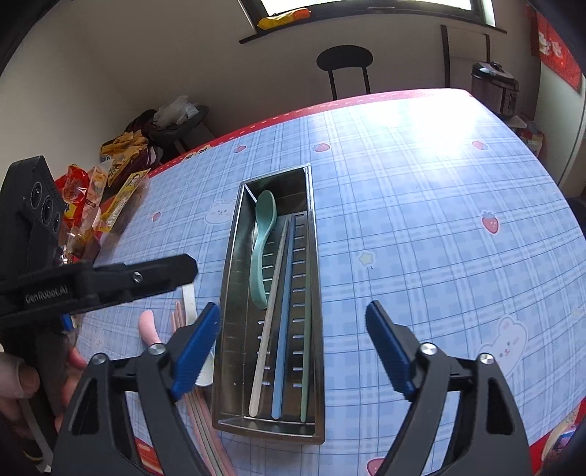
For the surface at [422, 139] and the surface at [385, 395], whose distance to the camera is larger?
That's the surface at [422, 139].
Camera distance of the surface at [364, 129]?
That's 333 mm.
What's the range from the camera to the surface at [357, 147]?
Its depth is about 314 mm.
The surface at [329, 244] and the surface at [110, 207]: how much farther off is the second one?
Depth difference is 219 mm.
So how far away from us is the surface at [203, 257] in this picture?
I'd say 297 mm.
